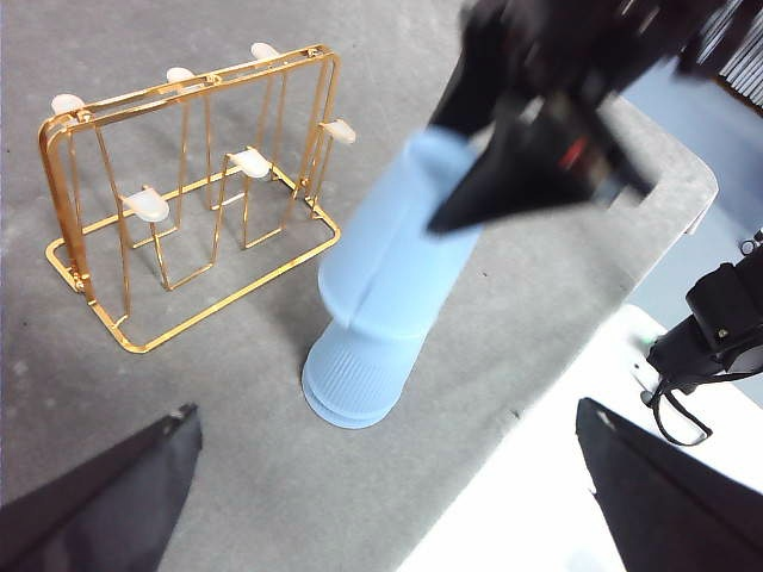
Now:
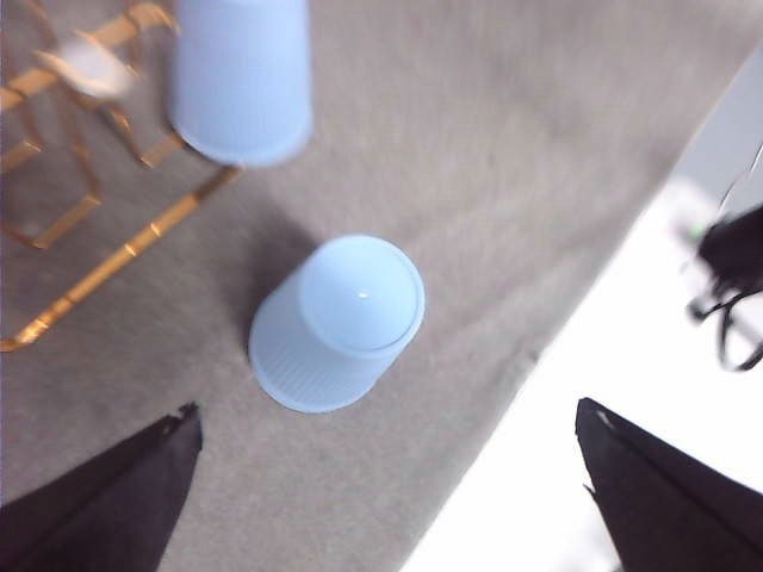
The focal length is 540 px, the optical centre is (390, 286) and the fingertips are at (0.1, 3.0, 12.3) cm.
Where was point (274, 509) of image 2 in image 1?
[310, 494]
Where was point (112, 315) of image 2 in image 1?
[211, 340]
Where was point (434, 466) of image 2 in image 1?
[435, 483]
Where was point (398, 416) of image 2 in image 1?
[408, 441]
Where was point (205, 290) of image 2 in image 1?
[276, 332]
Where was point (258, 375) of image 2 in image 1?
[306, 394]
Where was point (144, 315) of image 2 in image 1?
[232, 343]
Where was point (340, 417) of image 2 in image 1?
[363, 435]
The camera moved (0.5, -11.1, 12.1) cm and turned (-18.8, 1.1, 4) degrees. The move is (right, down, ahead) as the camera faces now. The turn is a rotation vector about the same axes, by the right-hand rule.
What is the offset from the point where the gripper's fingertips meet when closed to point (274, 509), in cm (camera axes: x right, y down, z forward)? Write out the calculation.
Same point in image 1: (310, 494)
Lens distortion: small
Corrected for the turn = (310, 494) rotated by (18.8, -1.1, -4) degrees = (313, 313)
Disparity in y = 313 − 509 = -196 px
Pixels from centre = 313 − 286 = 27 px
Depth = (focal length × move down − pixels from centre × move ahead) ÷ disparity = (540 × (-11.1) − 27 × 12.1) ÷ (-196) = (-5994 − 326.7) ÷ (-196) = -6320.7 ÷ (-196) = 32.2 cm
Right of the camera = (x − centre x) × depth ÷ focal length = (274 − 390) × 32.2 ÷ 540 = -6.9 cm
Down from the camera = (y − centre y) × depth ÷ focal length = (509 − 286) × 32.2 ÷ 540 = 13.3 cm
From the fingertips = (right, down, depth) − fingertips = (-6.9, 13.3, 32.2) − (0.1, 3.0, 12.3) = (-7.0, 10.3, 19.9) cm
Would closing now pinch that exact spot? no
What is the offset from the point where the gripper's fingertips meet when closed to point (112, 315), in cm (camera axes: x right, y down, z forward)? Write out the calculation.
Same point in image 1: (211, 340)
Lens distortion: small
Corrected for the turn = (211, 340) rotated by (18.8, -1.1, -4) degrees = (194, 174)
Disparity in y = 174 − 315 = -141 px
Pixels from centre = 174 − 286 = -112 px
Depth = (focal length × move down − pixels from centre × move ahead) ÷ disparity = (540 × (-11.1) − (-112) × 12.1) ÷ (-141) = (-5994 − (-1355.2)) ÷ (-141) = -4638.8 ÷ (-141) = 32.9 cm
Right of the camera ≈ -16.8 cm
Down from the camera ≈ 1.7 cm
From the fingertips = (right, down, depth) − fingertips = (-16.8, 1.7, 32.9) − (0.1, 3.0, 12.3) = (-16.9, -1.3, 20.6) cm
Would closing now pinch that exact spot? no
